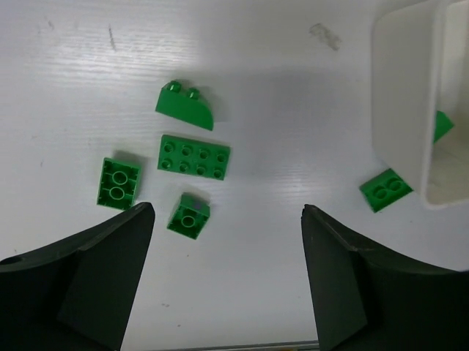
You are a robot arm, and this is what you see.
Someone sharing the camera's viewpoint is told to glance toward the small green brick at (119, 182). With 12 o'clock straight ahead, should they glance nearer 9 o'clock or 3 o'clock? 9 o'clock
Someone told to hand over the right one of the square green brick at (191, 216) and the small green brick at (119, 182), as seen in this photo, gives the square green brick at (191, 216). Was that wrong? no
